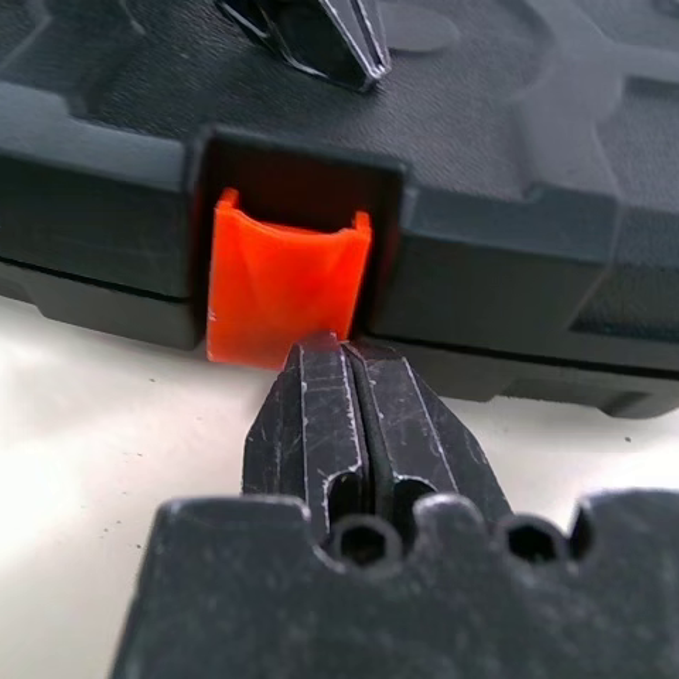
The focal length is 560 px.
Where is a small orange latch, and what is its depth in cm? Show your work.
Position in the image: (283, 282)
Edges: (211, 274), (359, 292)
Span in the image = sqrt((359 - 211)**2 + (292 - 274)**2) = 149 px
True span ~ 2.6 cm
Distance = focal length * true span / span in the image = 560 * 2.6 / 149 = 9.8 cm
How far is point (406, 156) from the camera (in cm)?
9.6
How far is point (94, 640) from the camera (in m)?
0.10
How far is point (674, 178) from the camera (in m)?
0.10
